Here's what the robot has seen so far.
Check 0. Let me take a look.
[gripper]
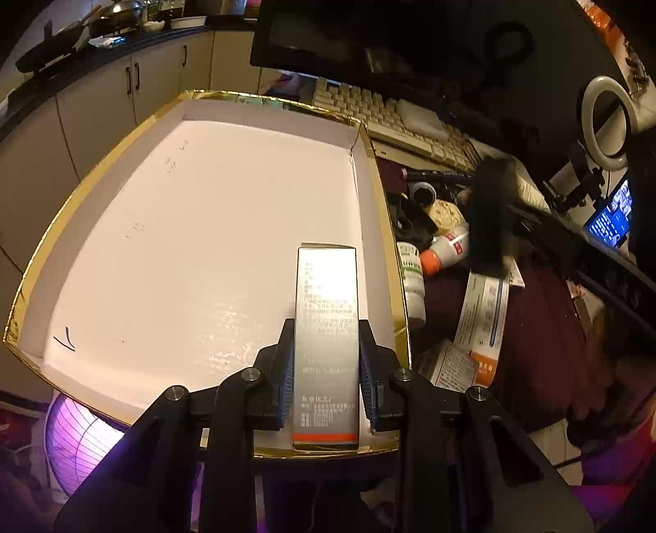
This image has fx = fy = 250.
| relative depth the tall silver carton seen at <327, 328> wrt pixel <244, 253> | -6.4 cm. |
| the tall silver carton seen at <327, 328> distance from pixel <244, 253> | 9.3 cm. |
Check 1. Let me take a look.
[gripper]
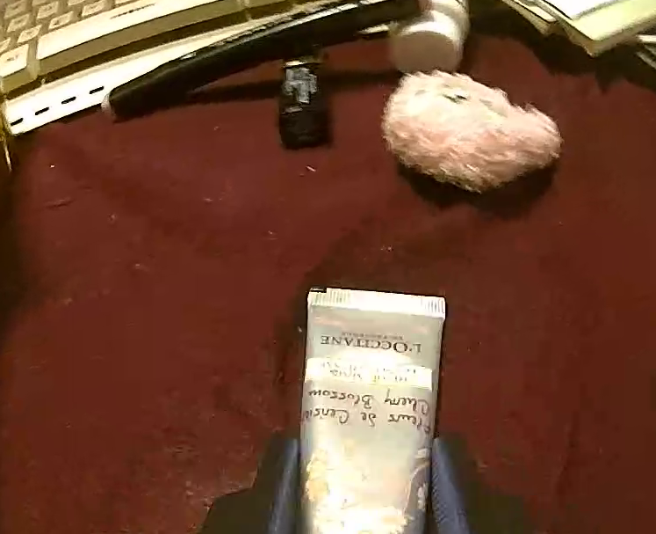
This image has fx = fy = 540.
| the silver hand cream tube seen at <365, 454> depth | 11.3 cm. |
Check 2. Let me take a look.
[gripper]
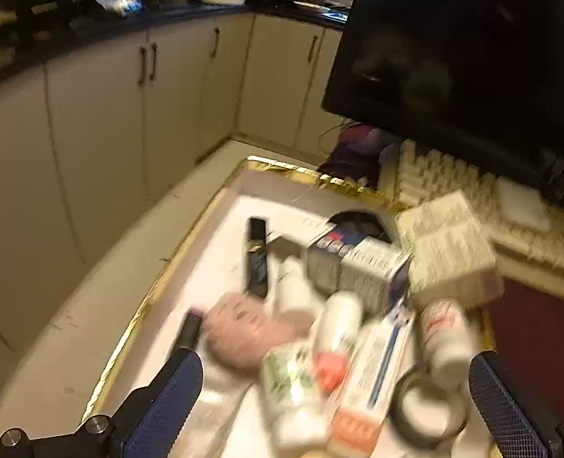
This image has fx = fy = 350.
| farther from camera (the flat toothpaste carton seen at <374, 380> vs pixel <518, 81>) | Pixel <518, 81>. |
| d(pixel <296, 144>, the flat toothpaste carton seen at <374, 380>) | 168.2 cm. |
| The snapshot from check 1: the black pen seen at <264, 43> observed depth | 20.6 cm. |
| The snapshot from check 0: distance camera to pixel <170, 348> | 11.9 cm. |
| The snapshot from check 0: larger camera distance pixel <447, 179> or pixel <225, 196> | Pixel <447, 179>. |
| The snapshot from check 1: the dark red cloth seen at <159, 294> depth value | 16.2 cm. |
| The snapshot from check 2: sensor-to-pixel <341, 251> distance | 24.8 cm. |
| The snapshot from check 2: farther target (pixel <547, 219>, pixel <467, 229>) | Pixel <547, 219>. |
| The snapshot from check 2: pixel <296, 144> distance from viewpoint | 179.3 cm. |
